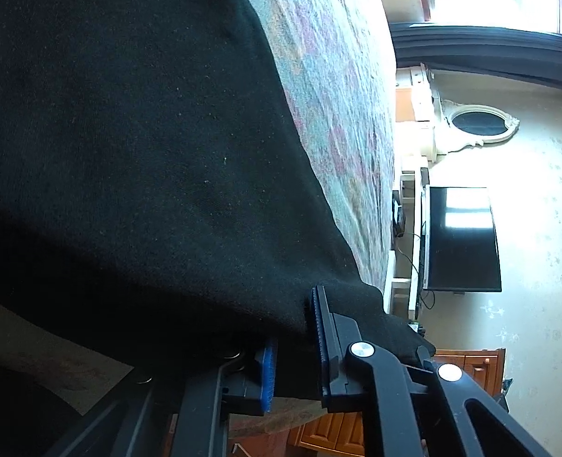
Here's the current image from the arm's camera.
<question>Which has more distance from the camera: the spot at pixel column 408, row 41 or the spot at pixel column 84, row 295?</question>
<answer>the spot at pixel column 408, row 41</answer>
<question>Is the spot at pixel column 479, row 82 nearer to the point the photo was taken from than the spot at pixel column 505, row 169? (yes/no)</question>
<answer>no</answer>
<question>The spot at pixel column 401, row 106 is how far from the camera (feet)?</question>
<answer>7.6 feet</answer>
<question>Could you estimate how far the spot at pixel column 509, row 76 is from the camera (feet)?</question>
<answer>7.1 feet</answer>
<question>Does the spot at pixel column 421, row 17 lie beyond 5 feet of the camera? (yes/no)</question>
<answer>yes</answer>
